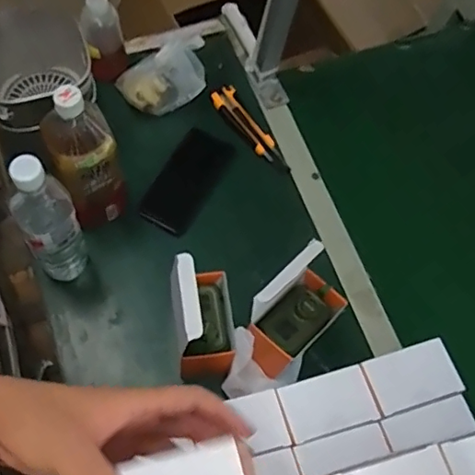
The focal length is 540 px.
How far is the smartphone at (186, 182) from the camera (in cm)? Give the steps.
Opposite edges: (215, 137), (157, 226)
Real size across the view ≈ 15.4 cm
Apparent size = √((215 - 157)² + (226 - 137)²) = 106 px
Depth = focal length · real size / apparent size = 540 · 15.4 / 106 = 78.5 cm
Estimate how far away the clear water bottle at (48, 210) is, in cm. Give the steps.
Opposite edges: (14, 157), (78, 278)
Real size across the view ≈ 16.2 cm
Apparent size = √((78 - 14)² + (278 - 157)²) = 137 px
Depth = focal length · real size / apparent size = 540 · 16.2 / 137 = 63.9 cm
